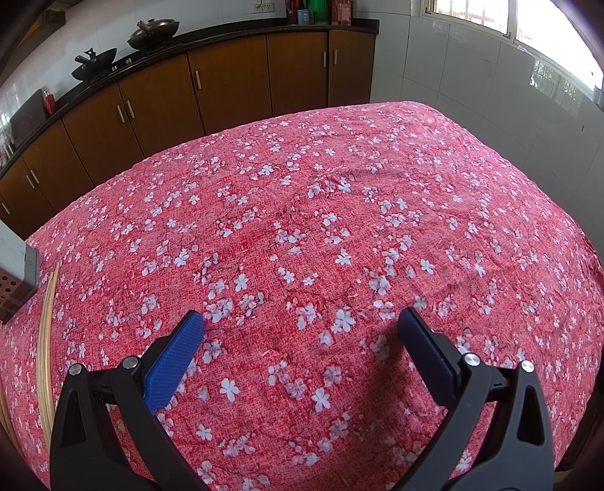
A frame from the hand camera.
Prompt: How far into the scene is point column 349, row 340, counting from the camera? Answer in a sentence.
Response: That's 10.6 centimeters.

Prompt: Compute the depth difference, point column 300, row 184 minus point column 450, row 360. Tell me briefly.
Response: Around 11.9 centimeters deeper.

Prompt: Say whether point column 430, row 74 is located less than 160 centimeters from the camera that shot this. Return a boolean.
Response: true

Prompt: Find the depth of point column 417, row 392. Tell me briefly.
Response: Looks like 8.6 centimeters.

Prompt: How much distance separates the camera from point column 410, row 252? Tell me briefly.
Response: Estimated at 13.8 centimeters.

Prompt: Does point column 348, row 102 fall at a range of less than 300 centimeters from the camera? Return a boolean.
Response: true

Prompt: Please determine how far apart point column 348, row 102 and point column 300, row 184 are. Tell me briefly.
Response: Estimated: 157.6 centimeters.

